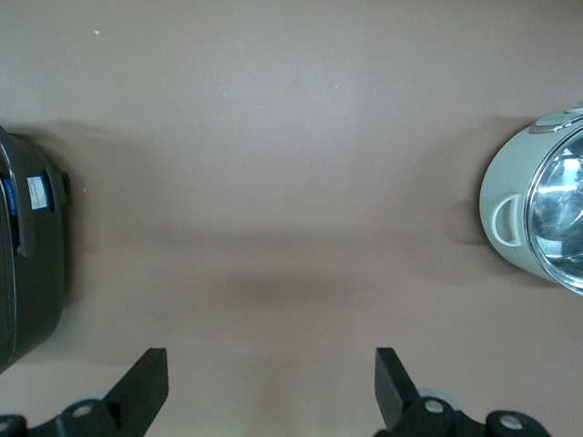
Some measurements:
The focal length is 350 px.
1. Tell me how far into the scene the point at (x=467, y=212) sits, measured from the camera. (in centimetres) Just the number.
58.4
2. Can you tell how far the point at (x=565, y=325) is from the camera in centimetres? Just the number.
62.1
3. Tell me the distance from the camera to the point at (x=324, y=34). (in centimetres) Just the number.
53.3
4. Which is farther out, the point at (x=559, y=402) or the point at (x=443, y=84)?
point at (x=559, y=402)
